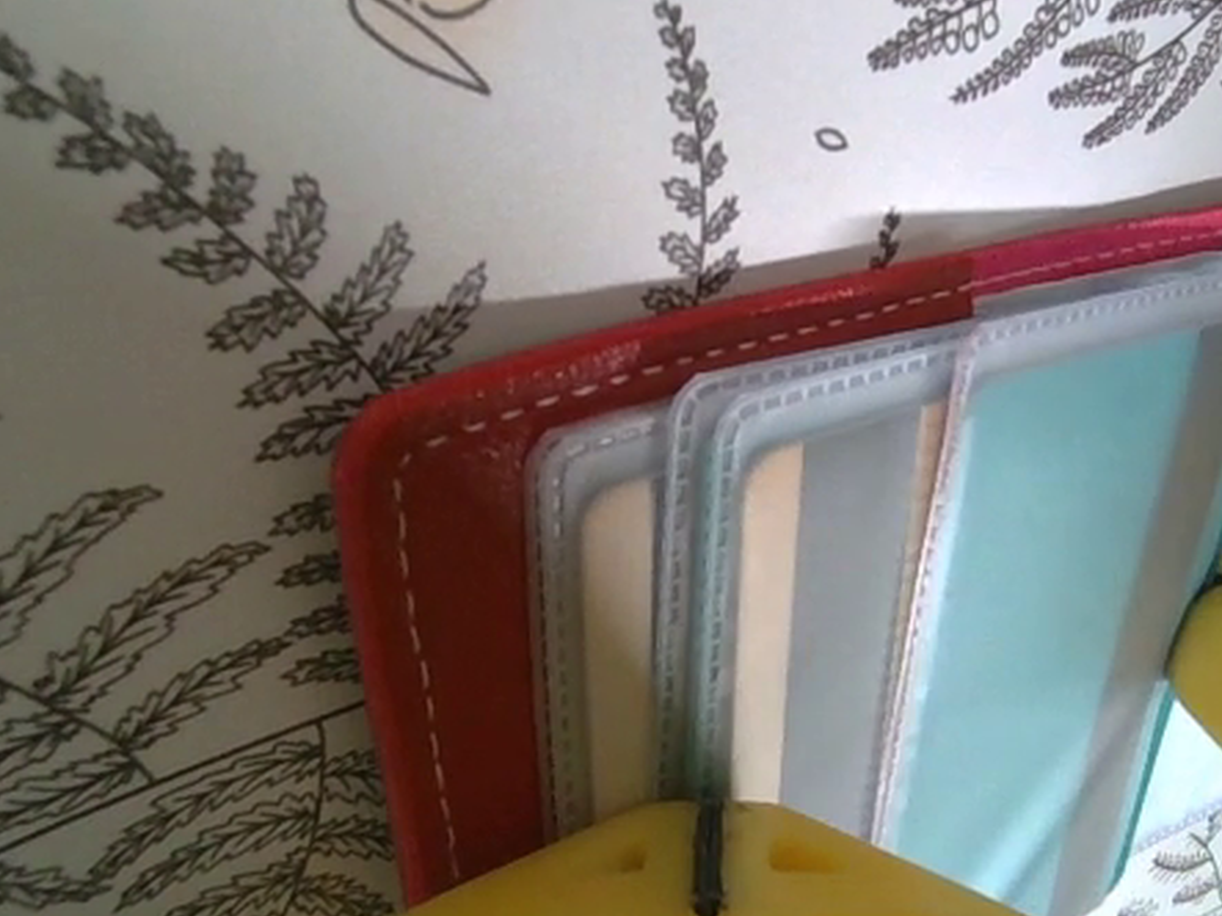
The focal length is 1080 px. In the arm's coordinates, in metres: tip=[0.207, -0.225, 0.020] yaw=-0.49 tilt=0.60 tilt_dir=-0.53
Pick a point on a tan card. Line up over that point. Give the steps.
Tan card: pixel (762, 572)
Spot straight below the gripper: (638, 784)
Offset right in the image: about 0.006 m
Offset up in the image: about 0.026 m
Image right, in the arm's axes = (cos(yaw), sin(yaw)) = (cos(-0.49), sin(-0.49)) = (0.882, -0.471)
Image up, in the arm's axes = (-sin(yaw), cos(yaw)) = (0.471, 0.882)
Move = offset right * image right + offset up * image up = 0.006 * (0.882, -0.471) + 0.026 * (0.471, 0.882) = (0.018, 0.020) m
Target = tip + move = (0.207, -0.225) + (0.018, 0.020) = (0.225, -0.205) m
Distance to move = sqrt(0.018^2 + 0.020^2) = 0.027 m
Lined up to begin with (within 0.02 m)? 0.027 >= 0.02, so no
